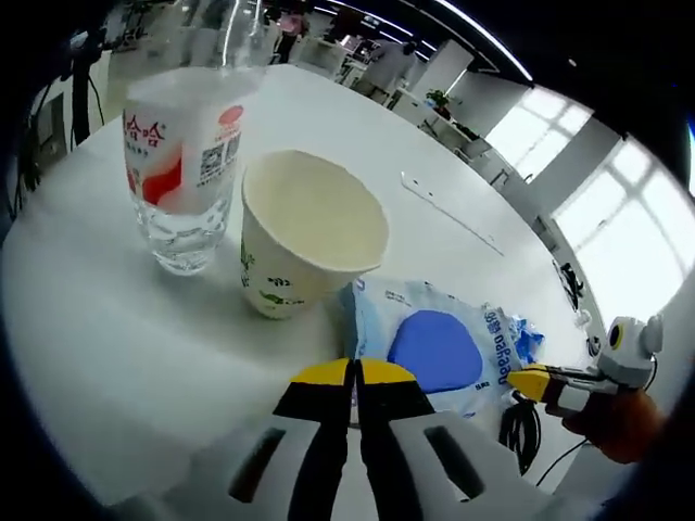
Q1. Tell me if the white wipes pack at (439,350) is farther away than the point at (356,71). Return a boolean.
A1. false

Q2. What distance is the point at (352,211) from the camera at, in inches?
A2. 4.6

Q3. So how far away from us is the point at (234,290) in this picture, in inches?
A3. 5.3

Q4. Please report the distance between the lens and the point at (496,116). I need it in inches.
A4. 130.3

